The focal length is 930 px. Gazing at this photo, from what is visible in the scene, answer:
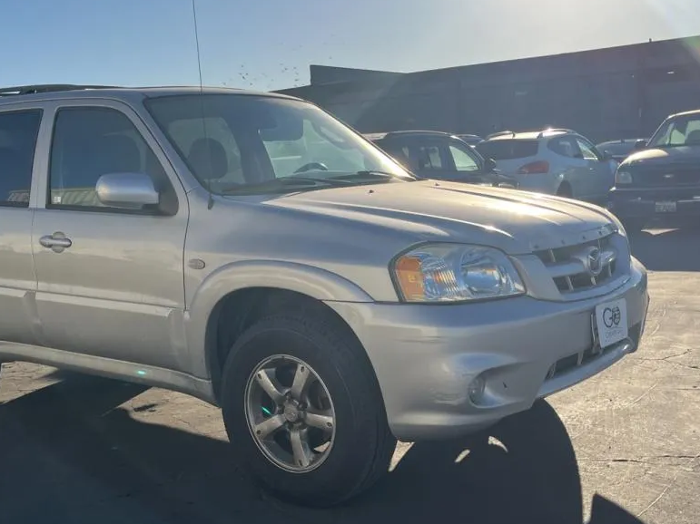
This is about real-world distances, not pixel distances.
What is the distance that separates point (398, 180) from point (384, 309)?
1.59 m

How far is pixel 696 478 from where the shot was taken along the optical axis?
13.5ft

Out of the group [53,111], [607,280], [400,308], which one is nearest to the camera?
[400,308]

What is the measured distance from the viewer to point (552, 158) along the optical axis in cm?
1470

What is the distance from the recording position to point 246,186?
15.1 ft

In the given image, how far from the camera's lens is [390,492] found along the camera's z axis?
13.6ft

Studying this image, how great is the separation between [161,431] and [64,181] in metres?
1.50

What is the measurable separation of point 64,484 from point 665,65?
31428 mm

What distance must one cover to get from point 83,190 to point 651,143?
1128 cm

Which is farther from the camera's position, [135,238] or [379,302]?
[135,238]

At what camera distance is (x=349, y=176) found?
5.00 meters

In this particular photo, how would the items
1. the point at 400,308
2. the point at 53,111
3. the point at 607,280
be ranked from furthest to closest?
the point at 53,111, the point at 607,280, the point at 400,308

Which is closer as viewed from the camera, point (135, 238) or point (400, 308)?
point (400, 308)

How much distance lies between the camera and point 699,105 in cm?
3235

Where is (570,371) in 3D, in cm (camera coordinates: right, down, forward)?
(92, 46, 392)

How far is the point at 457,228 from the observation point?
3874 mm

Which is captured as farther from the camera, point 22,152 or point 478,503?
point 22,152

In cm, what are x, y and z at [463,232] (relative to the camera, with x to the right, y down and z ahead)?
(46, -12, 384)

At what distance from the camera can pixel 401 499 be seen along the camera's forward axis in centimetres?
407

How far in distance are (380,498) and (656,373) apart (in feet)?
8.36

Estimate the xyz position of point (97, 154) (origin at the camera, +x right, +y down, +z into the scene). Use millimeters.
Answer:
(-1327, -565, 4890)

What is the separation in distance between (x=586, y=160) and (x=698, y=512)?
1255 centimetres

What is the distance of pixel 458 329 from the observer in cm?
357
